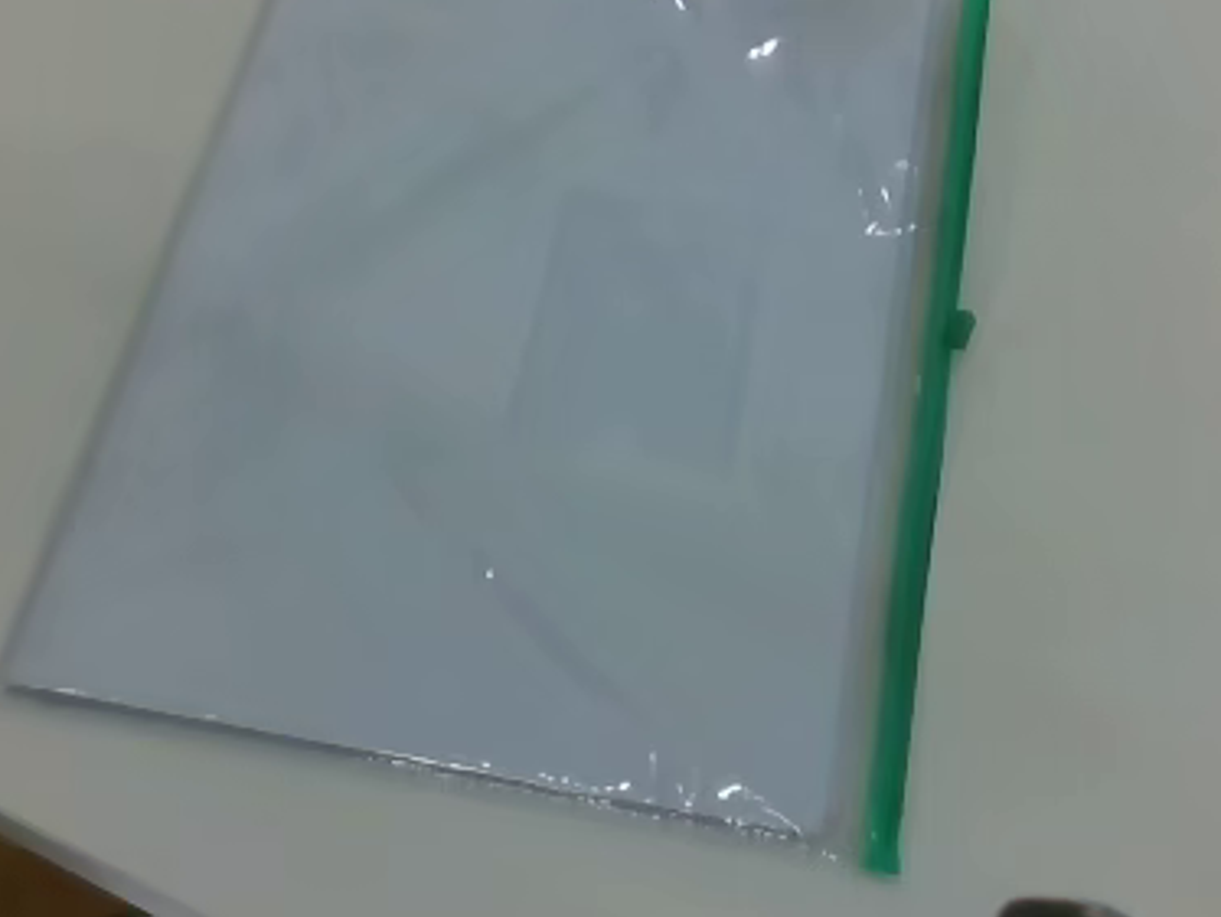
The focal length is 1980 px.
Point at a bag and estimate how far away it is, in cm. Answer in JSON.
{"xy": [537, 383], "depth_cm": 57.6}
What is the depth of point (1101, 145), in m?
0.622
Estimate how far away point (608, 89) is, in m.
0.638
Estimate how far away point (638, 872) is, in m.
0.498
